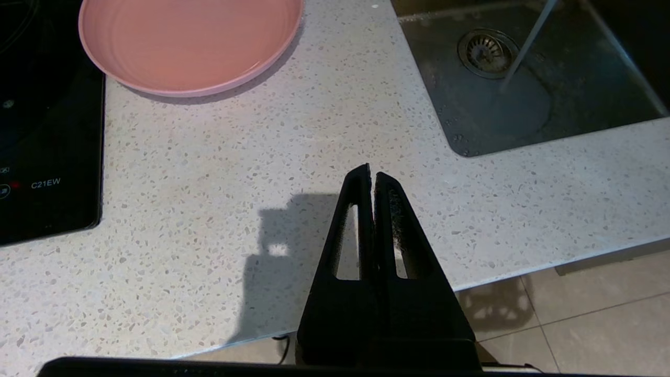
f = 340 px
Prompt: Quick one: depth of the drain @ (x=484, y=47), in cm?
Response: about 64 centimetres

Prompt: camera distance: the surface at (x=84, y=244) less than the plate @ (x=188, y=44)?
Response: yes

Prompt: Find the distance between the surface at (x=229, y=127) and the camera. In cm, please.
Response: about 30 centimetres

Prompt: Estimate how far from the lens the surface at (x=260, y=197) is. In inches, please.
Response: about 11 inches

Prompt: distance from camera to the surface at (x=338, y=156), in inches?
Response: about 12 inches

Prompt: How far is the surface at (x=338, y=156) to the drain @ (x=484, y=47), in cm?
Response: about 51 centimetres

